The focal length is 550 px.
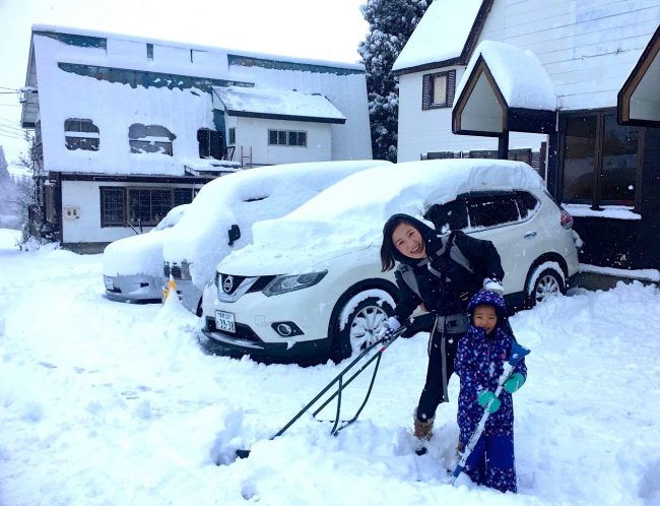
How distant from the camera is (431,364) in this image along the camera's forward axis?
3.79 metres

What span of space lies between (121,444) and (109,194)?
1789cm

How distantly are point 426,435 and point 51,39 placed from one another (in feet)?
67.4

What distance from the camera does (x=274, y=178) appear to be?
8281mm

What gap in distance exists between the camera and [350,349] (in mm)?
5352

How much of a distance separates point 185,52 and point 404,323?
20.8 metres

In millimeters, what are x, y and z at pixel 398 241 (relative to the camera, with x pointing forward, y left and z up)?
(3576, -446, 76)

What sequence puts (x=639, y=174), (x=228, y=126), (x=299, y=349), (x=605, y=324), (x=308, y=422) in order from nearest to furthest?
1. (x=308, y=422)
2. (x=299, y=349)
3. (x=605, y=324)
4. (x=639, y=174)
5. (x=228, y=126)

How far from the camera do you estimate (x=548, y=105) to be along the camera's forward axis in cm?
933

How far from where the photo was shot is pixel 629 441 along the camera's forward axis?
362 centimetres

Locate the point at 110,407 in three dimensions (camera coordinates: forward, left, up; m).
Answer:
(4.48, 1.79, -1.26)

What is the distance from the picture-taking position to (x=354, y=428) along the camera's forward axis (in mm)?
3766

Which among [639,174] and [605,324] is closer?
[605,324]

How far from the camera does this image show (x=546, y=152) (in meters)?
9.96

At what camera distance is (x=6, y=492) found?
3.20 meters

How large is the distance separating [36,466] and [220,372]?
2065 mm

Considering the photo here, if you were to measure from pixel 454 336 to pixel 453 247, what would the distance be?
0.60 metres

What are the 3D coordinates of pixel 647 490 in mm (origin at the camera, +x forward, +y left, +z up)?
(3117, -1799, -1344)

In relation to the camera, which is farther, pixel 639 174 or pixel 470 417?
pixel 639 174

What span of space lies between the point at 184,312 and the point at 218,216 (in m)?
1.51

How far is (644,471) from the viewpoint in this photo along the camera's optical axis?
320 centimetres

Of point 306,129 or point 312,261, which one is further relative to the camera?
point 306,129

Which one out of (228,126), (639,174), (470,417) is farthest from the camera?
(228,126)
